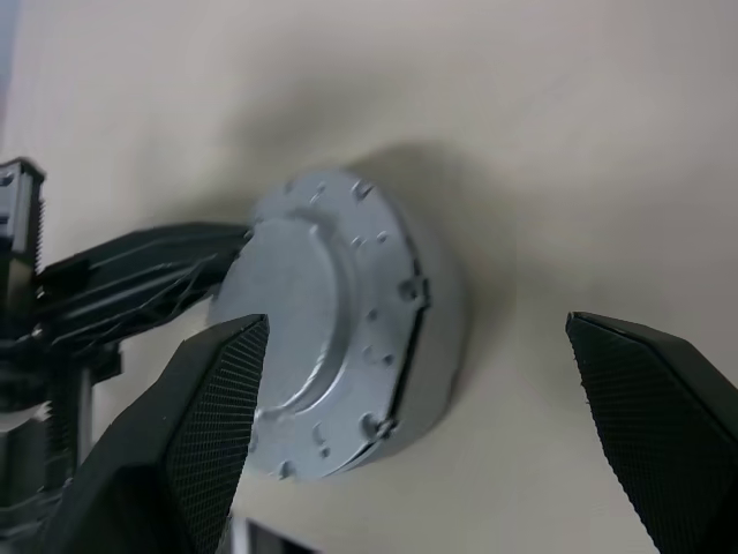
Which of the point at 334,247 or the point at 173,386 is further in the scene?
the point at 334,247

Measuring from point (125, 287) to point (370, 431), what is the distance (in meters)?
0.091

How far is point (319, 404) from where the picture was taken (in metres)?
0.124

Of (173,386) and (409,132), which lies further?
(409,132)

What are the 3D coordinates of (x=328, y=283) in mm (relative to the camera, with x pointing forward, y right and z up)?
(124, -10, -1)

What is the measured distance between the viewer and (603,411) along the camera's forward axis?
85mm

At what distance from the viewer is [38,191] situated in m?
0.161

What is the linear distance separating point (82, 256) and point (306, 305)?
0.286 feet

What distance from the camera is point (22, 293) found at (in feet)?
0.479

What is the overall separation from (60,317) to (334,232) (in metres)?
0.097

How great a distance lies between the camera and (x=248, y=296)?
13.8cm

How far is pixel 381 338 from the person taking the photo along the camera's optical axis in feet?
0.375

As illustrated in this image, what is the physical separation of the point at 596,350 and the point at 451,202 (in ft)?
0.245

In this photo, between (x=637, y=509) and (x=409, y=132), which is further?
(x=409, y=132)

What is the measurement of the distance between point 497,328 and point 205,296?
9.2cm

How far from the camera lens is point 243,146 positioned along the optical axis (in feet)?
0.734

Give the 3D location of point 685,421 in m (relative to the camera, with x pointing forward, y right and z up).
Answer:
(0.064, 0.045, -0.020)

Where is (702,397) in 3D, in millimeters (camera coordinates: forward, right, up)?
(62, 47, -16)

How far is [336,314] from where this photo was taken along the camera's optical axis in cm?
12.1

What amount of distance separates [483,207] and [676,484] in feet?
0.301

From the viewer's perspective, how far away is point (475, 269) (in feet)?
0.459
